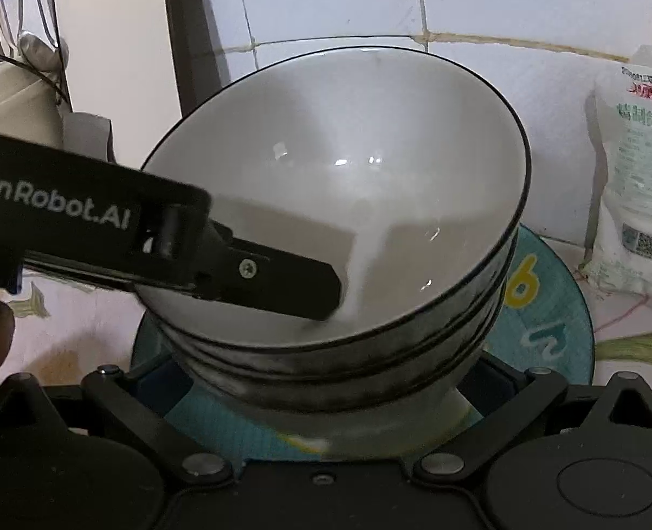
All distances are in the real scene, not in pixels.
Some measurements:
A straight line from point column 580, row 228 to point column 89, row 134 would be 20.9 inches long.
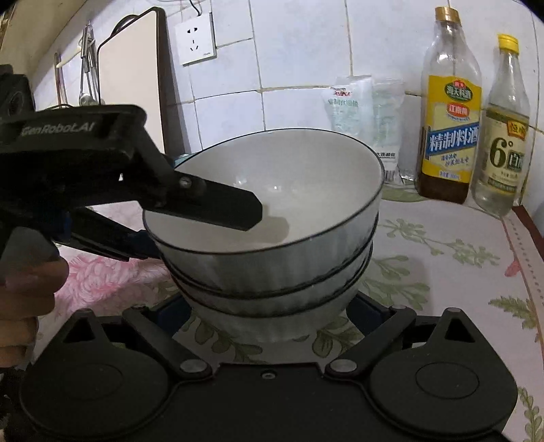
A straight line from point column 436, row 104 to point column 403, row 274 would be 8.2 inches long.
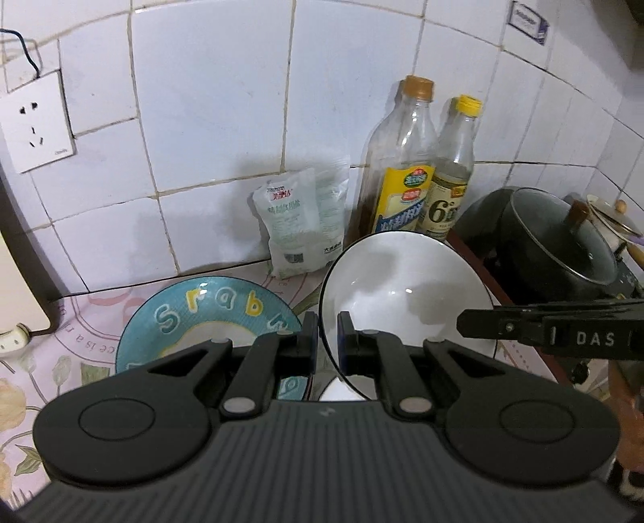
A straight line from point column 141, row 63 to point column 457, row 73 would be 14.8 inches long.
